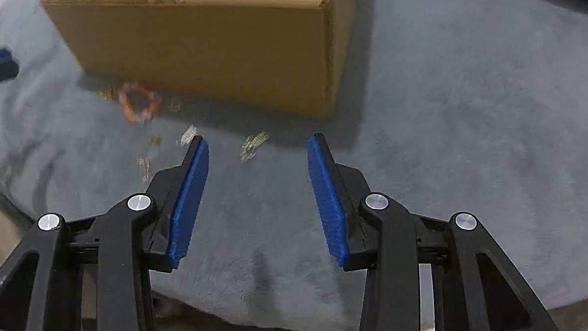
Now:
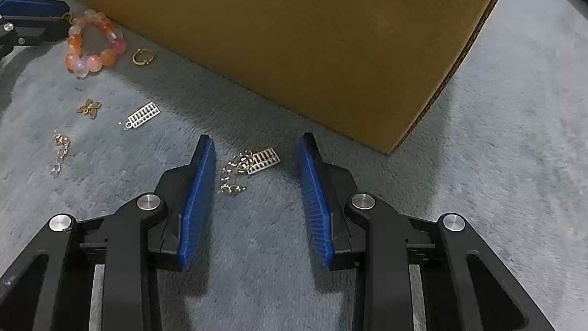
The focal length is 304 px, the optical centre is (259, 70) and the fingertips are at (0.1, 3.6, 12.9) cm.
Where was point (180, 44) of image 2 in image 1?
[197, 90]
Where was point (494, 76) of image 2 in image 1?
[402, 55]
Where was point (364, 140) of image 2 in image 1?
[317, 115]
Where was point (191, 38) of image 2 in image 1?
[202, 85]
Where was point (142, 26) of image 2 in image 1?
[168, 83]
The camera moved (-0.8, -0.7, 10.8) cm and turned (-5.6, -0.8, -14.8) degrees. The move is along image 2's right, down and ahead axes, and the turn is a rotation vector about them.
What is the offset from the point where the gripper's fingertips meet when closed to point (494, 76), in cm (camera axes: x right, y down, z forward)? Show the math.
Match in image 1: (402, 55)
Lens distortion: too large to triangulate
Estimated depth ≈ 14.4 cm
Right of the camera ≈ 14.2 cm
Down from the camera ≈ 0.4 cm
Offset = (right, down, depth) − fingertips = (14.2, 0.4, 14.4) − (0.1, 3.6, 12.9) = (14.1, -3.2, 1.5) cm
Between the fingers? no
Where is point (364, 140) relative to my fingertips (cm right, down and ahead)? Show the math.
Match in image 1: (317, 115)
Lens distortion: too large to triangulate
Estimated depth ≈ 11.9 cm
Right of the camera ≈ 4.3 cm
Down from the camera ≈ 2.9 cm
Offset = (right, down, depth) − fingertips = (4.3, 2.9, 11.9) − (0.1, 3.6, 12.9) = (4.2, -0.7, -1.0) cm
Between the fingers? maybe
